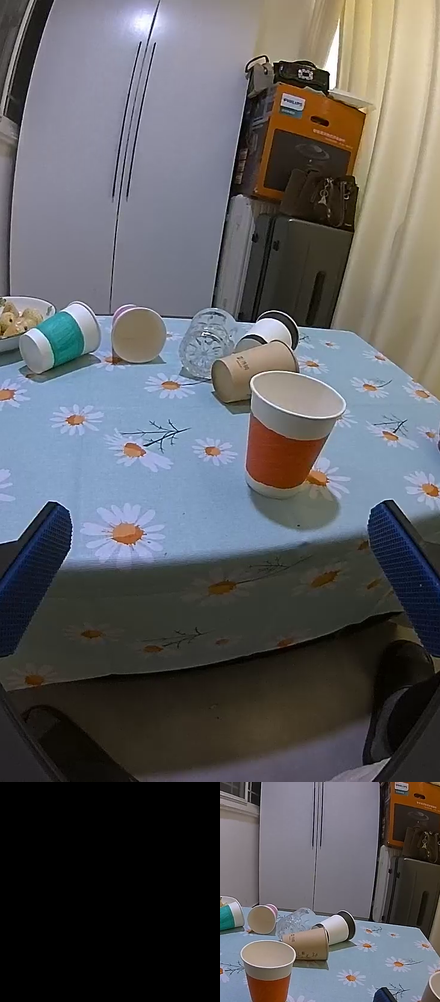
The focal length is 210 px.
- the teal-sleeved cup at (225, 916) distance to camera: 0.496 m
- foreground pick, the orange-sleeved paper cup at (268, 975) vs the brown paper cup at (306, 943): the orange-sleeved paper cup
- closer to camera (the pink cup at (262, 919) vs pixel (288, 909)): the pink cup at (262, 919)
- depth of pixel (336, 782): 1.623 m
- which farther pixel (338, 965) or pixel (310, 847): pixel (310, 847)
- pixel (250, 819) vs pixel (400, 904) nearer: pixel (400, 904)
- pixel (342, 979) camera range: 0.368 m
